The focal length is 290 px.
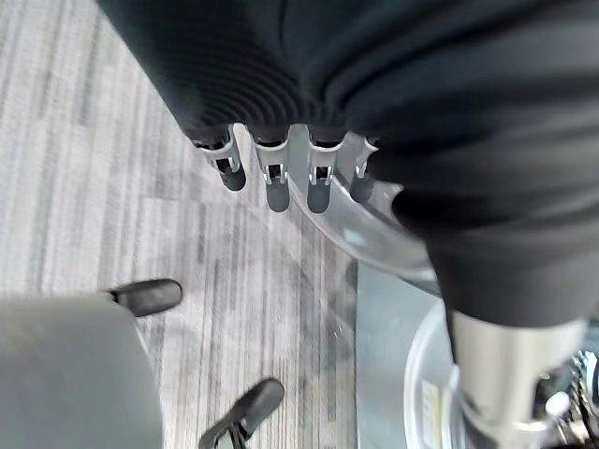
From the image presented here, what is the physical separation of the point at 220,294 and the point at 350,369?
318 mm

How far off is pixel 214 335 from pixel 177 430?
17.6 cm

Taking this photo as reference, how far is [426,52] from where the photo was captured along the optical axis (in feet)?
0.155

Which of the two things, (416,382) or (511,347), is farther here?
(416,382)

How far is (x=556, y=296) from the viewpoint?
6.2 centimetres

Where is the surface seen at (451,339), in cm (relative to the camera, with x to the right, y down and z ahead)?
(4.7, 3.2, 9.6)

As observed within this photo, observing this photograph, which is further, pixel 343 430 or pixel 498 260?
pixel 343 430

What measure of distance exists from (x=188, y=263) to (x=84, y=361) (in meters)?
0.396

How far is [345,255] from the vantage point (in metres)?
0.649

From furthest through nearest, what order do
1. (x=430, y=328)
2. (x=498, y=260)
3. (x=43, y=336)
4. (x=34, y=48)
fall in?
(x=34, y=48)
(x=430, y=328)
(x=43, y=336)
(x=498, y=260)

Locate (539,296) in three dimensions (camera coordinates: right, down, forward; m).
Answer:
(0.050, 0.012, 0.063)

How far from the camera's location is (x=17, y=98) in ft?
1.596

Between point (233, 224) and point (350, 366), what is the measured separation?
387 millimetres

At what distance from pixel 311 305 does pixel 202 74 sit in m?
0.582

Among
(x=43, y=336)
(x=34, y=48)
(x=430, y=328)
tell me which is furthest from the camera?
(x=34, y=48)

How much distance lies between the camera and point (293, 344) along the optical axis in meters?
0.602

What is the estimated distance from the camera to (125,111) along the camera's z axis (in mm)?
539

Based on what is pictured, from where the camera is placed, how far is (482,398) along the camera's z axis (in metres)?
0.098

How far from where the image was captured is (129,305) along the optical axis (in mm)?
485

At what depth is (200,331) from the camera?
0.551 meters

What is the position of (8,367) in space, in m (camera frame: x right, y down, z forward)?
(-0.142, 0.060, 0.137)

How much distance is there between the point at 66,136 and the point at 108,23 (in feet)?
0.763

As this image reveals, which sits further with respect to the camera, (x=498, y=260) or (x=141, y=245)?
(x=141, y=245)
